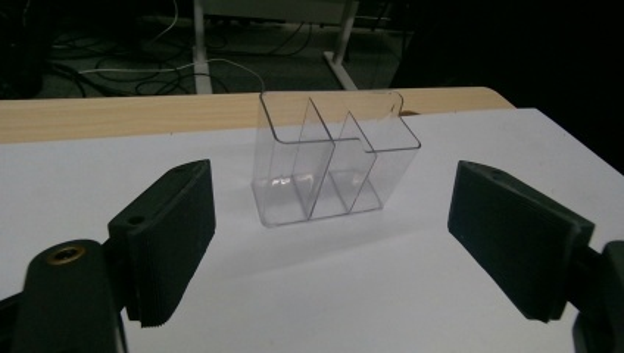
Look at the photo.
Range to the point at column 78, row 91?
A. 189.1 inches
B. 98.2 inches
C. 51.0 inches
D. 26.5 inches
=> C
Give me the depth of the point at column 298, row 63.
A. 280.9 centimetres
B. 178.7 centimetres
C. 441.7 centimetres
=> B
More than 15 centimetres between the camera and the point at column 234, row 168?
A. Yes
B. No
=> A
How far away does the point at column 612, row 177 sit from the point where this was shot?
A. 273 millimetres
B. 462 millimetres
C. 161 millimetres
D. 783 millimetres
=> B
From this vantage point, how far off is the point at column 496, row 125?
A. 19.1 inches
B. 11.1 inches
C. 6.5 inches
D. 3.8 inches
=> A
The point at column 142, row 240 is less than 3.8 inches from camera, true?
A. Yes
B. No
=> A
